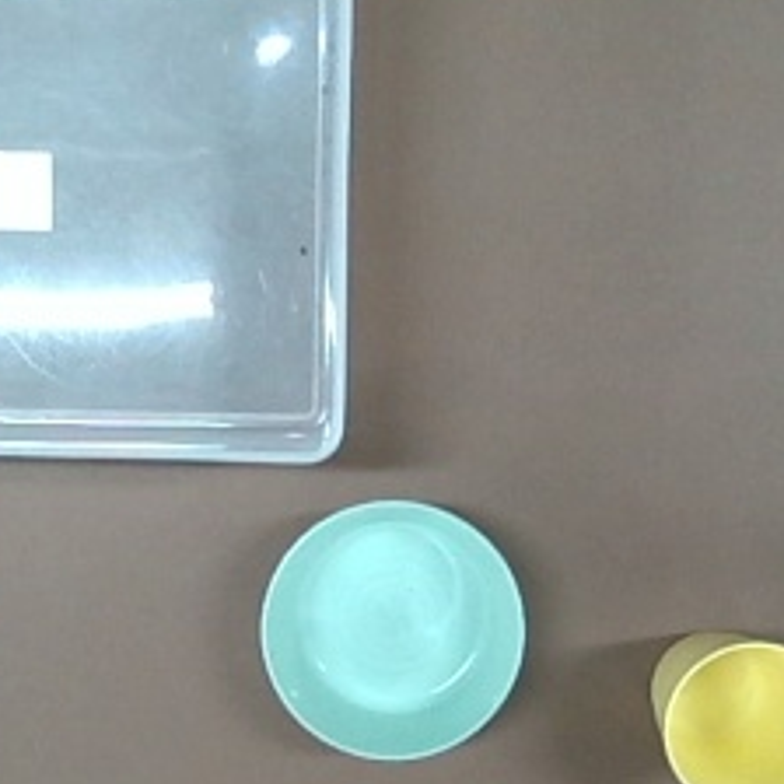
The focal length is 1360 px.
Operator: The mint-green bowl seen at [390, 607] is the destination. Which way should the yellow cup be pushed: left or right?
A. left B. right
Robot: A
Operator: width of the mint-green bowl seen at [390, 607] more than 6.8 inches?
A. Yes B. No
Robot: B
